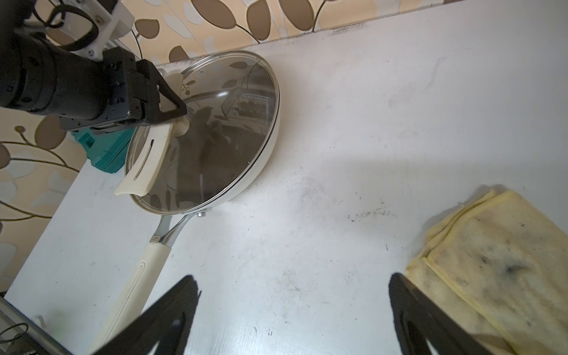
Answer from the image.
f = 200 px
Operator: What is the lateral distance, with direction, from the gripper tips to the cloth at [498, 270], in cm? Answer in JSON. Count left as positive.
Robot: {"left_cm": -22.4}
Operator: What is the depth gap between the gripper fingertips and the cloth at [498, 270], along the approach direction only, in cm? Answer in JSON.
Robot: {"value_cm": 8.6}
